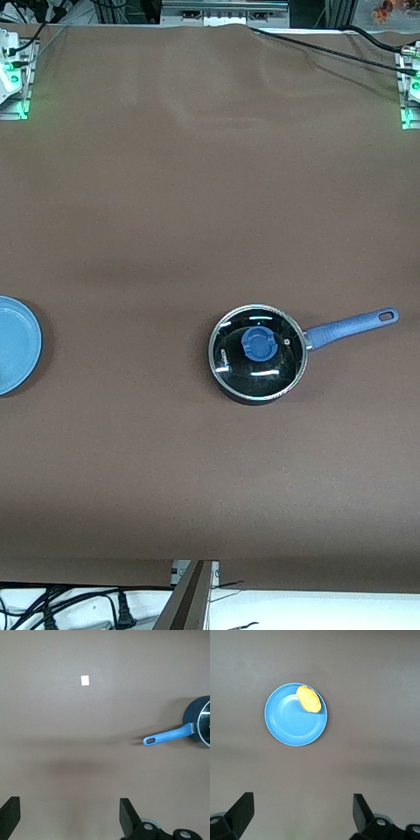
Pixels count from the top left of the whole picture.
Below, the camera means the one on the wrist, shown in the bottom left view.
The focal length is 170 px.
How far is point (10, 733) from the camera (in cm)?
58.2
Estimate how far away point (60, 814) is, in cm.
64.1
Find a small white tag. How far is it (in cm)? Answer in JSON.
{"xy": [85, 680], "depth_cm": 55.4}
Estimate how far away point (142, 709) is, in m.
0.574
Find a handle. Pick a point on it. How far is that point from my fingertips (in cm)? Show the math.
Where the fingertips would meet: at (70, 800), depth ≈ 16.4 cm
Handle: at (168, 736), depth ≈ 51.5 cm
Forward = object depth − fingertip depth = 51.5 − 16.4 = 35.1 cm
Right of the fingertips ≈ 27.7 cm
Down from the fingertips ≈ -6.2 cm
Distance = √(forward² + right² + down²) = √(35.1² + 27.7² + (-6.2)²) = 45.1 cm
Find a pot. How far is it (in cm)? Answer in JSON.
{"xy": [204, 719], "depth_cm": 54.7}
